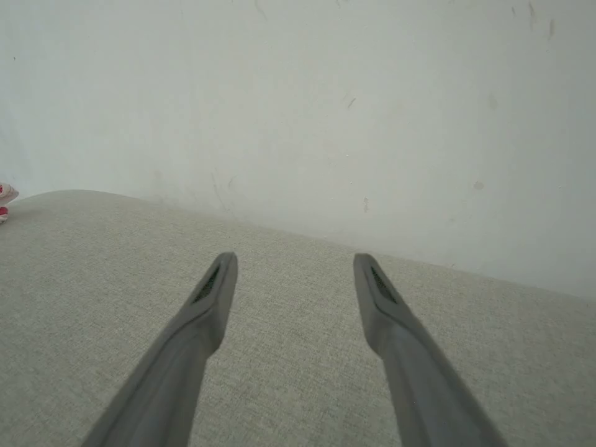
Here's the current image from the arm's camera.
<question>what depth is the point at (513, 259) at
A rough figure will do.</question>
<answer>349 millimetres</answer>
<question>Find the distance between the pale wall at (336, 93) and the point at (377, 143). A rough figure will do.</question>
<answer>76 millimetres</answer>
<question>How far are the point at (513, 259) and the point at (254, 22) from each other? A rough figure will do.</question>
<answer>418 millimetres</answer>
<question>whats closer to the camera the point at (557, 346) or the pale wall at (336, 93)</question>
<answer>the point at (557, 346)</answer>
<question>Distance of the point at (296, 190) relative to the point at (84, 151)? A rough figure will do.</question>
<answer>542 millimetres</answer>
<question>Under 700 millimetres from the camera, the point at (451, 128)? Yes or no?</question>
<answer>yes</answer>
